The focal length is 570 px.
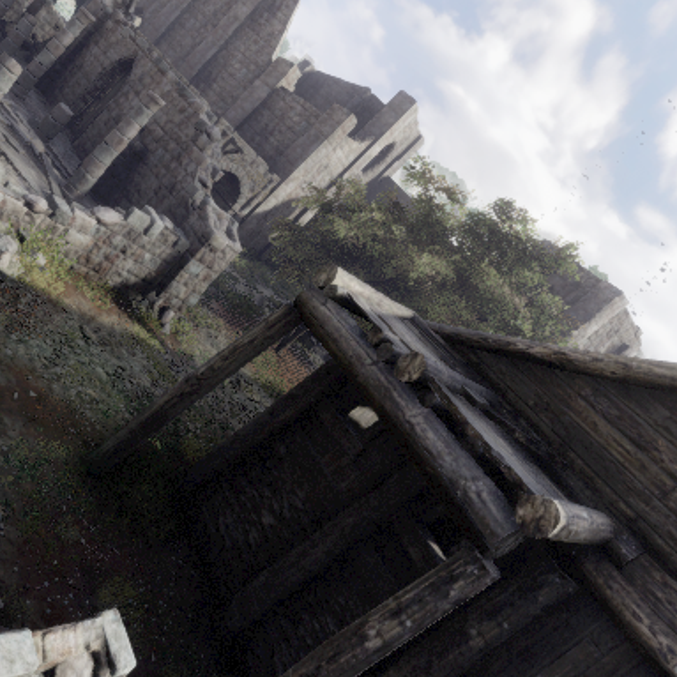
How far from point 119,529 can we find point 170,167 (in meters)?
12.7

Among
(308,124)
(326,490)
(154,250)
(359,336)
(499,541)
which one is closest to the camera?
(499,541)

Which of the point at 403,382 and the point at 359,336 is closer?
the point at 403,382

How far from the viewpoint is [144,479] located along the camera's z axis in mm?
9287

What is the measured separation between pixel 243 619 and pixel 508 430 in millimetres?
4990

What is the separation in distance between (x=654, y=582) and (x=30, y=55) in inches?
1168

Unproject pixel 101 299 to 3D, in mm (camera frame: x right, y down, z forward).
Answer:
(-6291, -1047, 14185)

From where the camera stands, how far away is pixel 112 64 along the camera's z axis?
2124cm

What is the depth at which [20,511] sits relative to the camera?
24.6ft

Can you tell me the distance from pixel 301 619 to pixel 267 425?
3247mm

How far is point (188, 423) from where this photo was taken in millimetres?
12938

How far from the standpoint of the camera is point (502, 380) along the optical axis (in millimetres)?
9340

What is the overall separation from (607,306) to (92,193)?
2688 centimetres

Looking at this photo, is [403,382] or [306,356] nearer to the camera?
[403,382]

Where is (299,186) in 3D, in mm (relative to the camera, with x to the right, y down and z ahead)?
(-2510, -9270, 33824)

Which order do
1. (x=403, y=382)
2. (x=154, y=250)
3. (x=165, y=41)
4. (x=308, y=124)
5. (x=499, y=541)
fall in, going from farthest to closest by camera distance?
(x=165, y=41) > (x=308, y=124) > (x=154, y=250) > (x=403, y=382) > (x=499, y=541)

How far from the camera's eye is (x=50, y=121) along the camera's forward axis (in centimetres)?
1697

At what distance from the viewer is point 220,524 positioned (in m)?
10.2

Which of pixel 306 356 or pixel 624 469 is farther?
pixel 306 356

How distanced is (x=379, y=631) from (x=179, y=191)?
1463 centimetres

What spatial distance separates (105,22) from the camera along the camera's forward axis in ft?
74.0

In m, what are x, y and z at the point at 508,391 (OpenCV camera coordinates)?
(2.54, 0.79, 9.24)

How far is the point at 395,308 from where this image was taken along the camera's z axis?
396 inches
